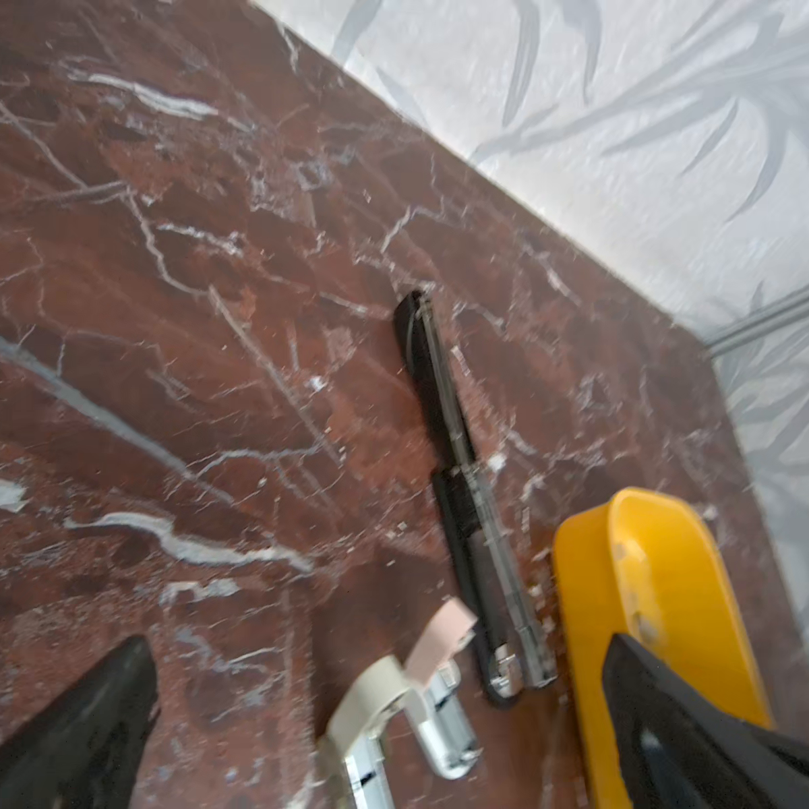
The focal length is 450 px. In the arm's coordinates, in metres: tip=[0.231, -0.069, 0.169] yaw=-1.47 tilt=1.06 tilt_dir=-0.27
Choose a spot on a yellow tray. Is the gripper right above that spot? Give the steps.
Yellow tray: at (642, 582)
Going straight down, the gripper lands at: (183, 664)
Gap right in the image: about 0.408 m
Gap up in the image: about 0.061 m
Image right, in the arm's axes = (cos(yaw), sin(yaw)) = (cos(-1.47), sin(-1.47)) = (0.101, -0.995)
Image up, in the arm's axes = (-sin(yaw), cos(yaw)) = (0.995, 0.101)
Move = gap right * image right + gap up * image up = 0.408 * (0.101, -0.995) + 0.061 * (0.995, 0.101) = (0.102, -0.400) m
Target = tip + move = (0.231, -0.069) + (0.102, -0.400) = (0.333, -0.469) m
Distance to move = sqrt(0.102^2 + (-0.400)^2) = 0.413 m
Lined up (within 0.02 m)? 0.413 >= 0.02, so no
